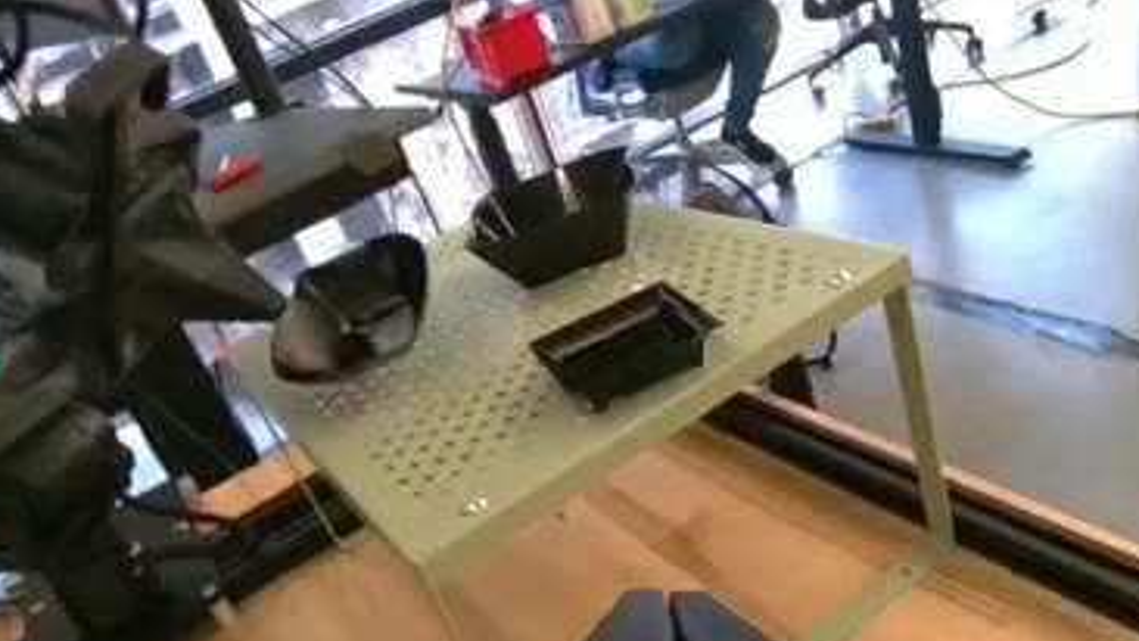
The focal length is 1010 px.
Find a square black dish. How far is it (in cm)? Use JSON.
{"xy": [636, 343], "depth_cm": 37.9}
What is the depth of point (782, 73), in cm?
378.0
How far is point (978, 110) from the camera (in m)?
3.368
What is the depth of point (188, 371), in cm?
103.9
